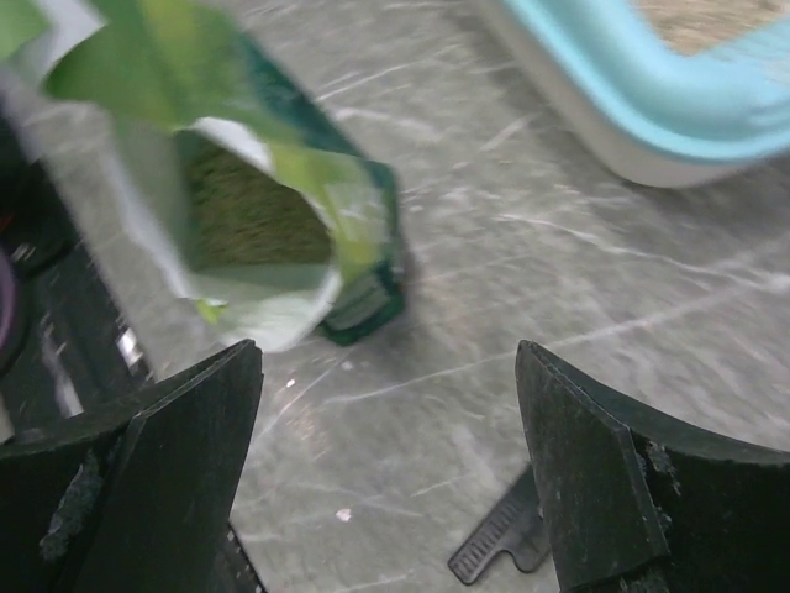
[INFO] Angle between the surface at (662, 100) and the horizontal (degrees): 47 deg
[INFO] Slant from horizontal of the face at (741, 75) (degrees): 13 deg
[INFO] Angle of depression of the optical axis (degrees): 71 deg
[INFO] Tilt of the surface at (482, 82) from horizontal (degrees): 0 deg
